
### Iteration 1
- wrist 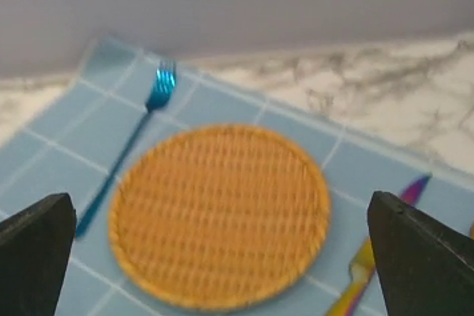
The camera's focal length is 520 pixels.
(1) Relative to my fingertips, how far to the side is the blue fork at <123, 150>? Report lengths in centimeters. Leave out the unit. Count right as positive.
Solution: -10.3

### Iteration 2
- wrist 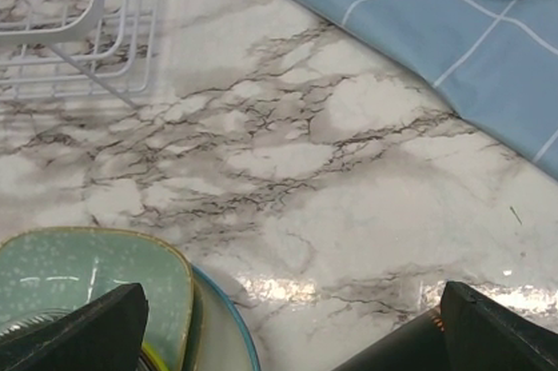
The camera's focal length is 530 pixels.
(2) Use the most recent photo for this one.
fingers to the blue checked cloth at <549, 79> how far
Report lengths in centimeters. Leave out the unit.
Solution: 28.1
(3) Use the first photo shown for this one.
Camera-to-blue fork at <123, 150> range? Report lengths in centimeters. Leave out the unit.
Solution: 50.0
